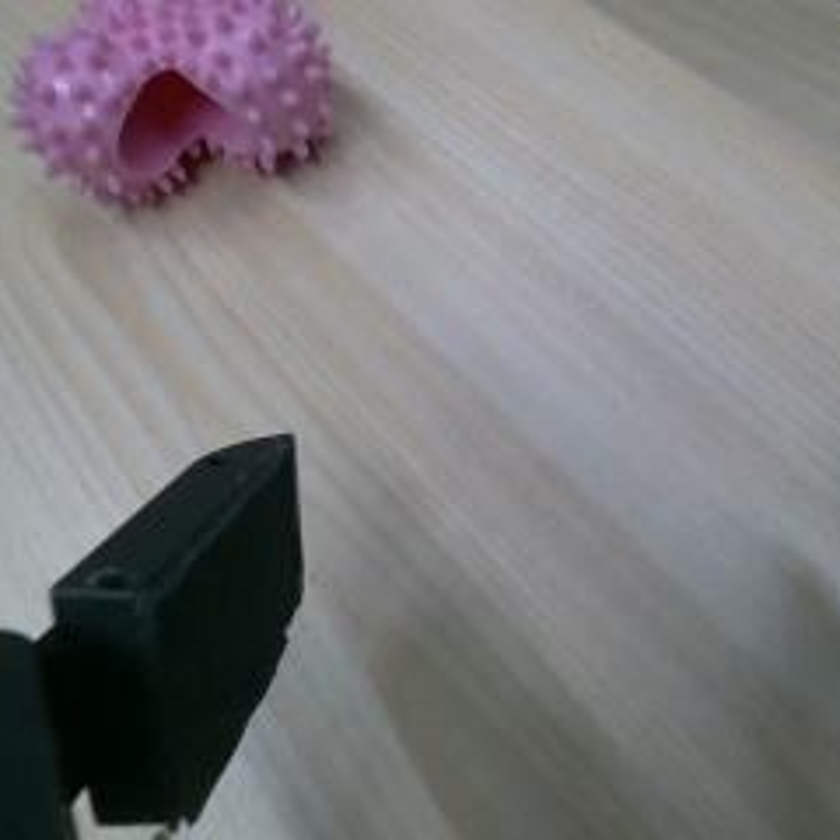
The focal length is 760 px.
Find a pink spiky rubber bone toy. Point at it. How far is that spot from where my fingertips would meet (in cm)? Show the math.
Where the fingertips would meet: at (573, 463), depth: about 11.2 cm
Pink spiky rubber bone toy: at (162, 78), depth: about 14.2 cm
Forward = object depth - fingertip depth = 14.2 - 11.2 = 3.0 cm
Right of the fingertips: about -7.4 cm
Down from the fingertips: about -7.0 cm
Straight-line distance = sqrt(forward^2 + right^2 + down^2) = sqrt(3.0^2 + (-7.4)^2 + (-7.0)^2) = 10.6 cm
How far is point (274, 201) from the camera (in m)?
0.155
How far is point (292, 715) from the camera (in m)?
0.115
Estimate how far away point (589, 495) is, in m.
0.126
